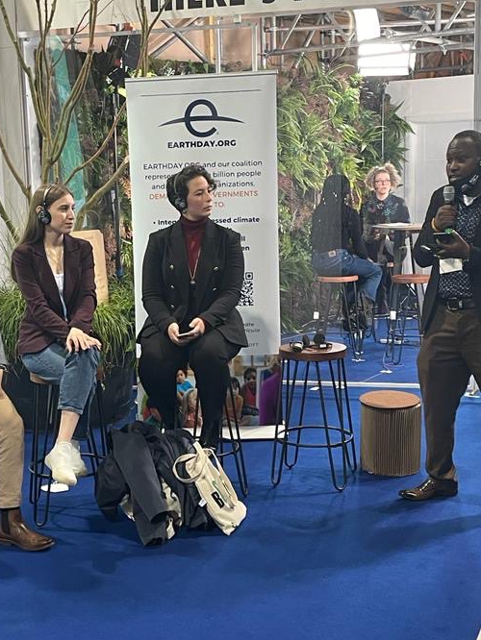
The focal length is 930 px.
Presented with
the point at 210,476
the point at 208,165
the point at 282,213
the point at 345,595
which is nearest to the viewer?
the point at 345,595

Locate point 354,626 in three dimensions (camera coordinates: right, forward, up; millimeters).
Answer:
(357, 2919, -959)

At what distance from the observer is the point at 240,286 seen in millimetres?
4295

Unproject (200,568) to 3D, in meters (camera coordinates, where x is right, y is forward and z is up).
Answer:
(-0.14, 3.36, -0.90)

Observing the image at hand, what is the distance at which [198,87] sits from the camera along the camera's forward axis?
4784mm

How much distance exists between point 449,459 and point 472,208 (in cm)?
109

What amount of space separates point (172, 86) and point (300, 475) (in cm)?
206

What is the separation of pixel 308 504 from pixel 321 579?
2.54 ft

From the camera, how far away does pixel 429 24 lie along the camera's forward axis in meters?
5.90

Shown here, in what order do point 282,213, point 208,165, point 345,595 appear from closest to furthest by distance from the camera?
point 345,595
point 208,165
point 282,213

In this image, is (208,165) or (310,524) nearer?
(310,524)

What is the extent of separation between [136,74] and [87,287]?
2467 mm

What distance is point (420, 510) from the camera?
393cm

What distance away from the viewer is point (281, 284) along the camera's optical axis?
5787 millimetres

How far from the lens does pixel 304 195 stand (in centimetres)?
576

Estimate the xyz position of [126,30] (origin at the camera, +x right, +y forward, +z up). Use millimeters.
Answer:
(-752, 6185, 1906)

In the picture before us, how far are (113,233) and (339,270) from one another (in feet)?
5.02

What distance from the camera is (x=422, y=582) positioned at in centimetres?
323

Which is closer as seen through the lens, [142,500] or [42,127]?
[142,500]

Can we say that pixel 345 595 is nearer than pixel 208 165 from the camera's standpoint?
Yes

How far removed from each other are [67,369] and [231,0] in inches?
121

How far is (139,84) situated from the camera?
484 centimetres

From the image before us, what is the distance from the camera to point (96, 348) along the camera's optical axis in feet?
12.8
